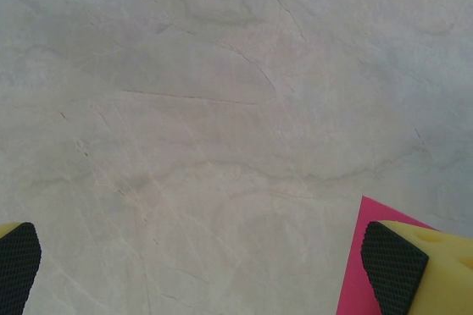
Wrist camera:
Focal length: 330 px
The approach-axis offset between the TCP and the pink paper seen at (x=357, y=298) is ten centimetres.
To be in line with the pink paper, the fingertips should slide thirteen centimetres to the right.
